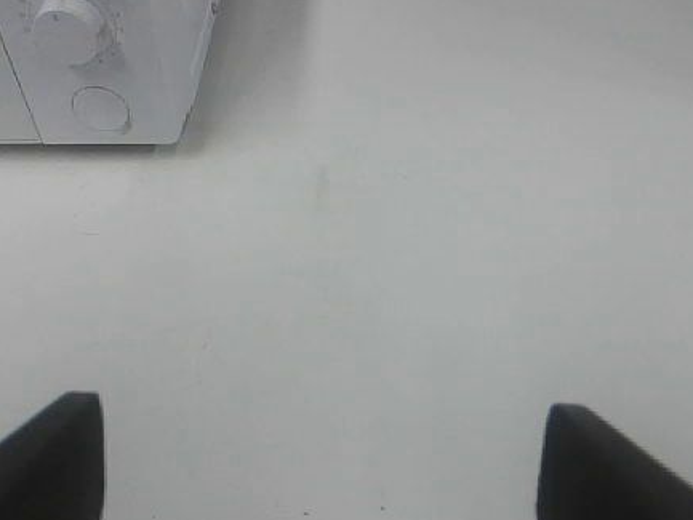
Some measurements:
nearest pick (the spot at (428, 194), the spot at (506, 495)): spot at (506, 495)
estimated 3D distance, the spot at (543, 416) to the spot at (532, 421) (centimeters): 0.6
the spot at (4, 109) depth from viewpoint (centimeters): 51.0
straight-line distance the spot at (428, 194) to the spot at (679, 228) (centimeters): 14.7
the spot at (335, 282) depth from viewpoint (centimeters): 45.8
camera depth of the spot at (679, 228) (centimeters): 47.4
